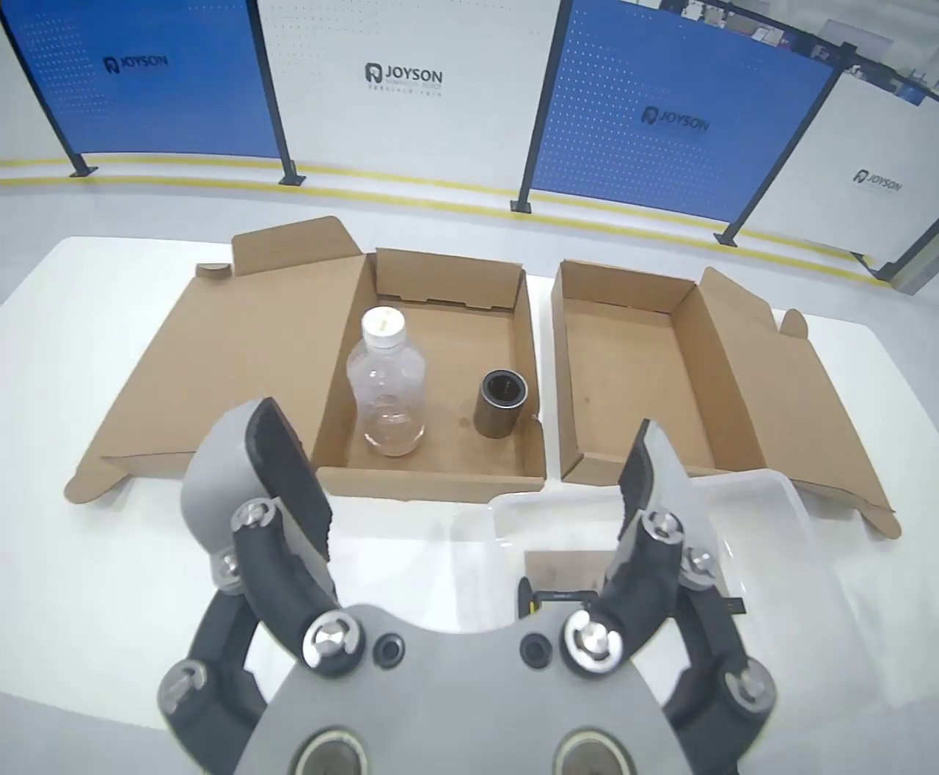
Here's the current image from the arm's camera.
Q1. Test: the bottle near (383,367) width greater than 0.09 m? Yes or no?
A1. No.

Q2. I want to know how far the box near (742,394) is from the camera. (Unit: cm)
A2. 40.5 cm.

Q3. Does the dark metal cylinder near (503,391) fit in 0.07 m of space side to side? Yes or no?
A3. Yes.

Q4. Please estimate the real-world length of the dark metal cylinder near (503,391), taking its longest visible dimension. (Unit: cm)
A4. 8.0 cm.

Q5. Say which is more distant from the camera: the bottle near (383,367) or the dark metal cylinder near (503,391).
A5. The dark metal cylinder.

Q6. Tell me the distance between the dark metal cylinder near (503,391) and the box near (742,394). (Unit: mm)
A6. 288 mm.

